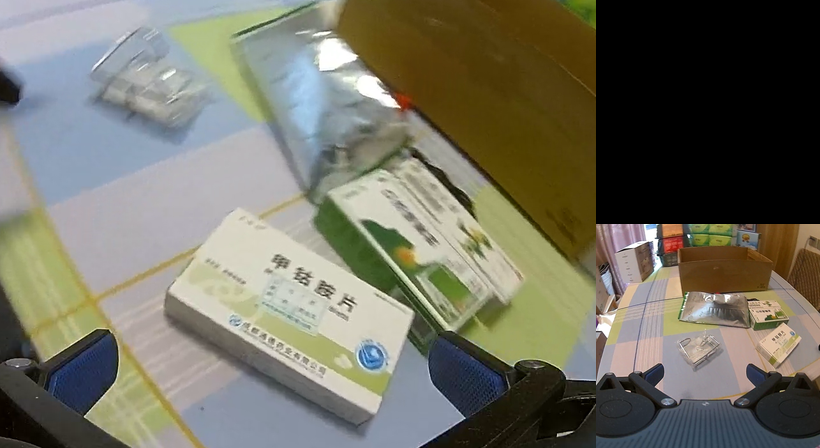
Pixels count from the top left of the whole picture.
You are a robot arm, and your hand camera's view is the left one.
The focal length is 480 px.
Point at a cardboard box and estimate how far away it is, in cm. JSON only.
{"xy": [498, 47], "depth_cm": 35.0}
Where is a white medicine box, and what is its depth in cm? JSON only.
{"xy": [294, 309], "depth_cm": 25.0}
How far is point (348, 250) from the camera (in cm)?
30.1
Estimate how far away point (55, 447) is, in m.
0.062
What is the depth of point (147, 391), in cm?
23.0
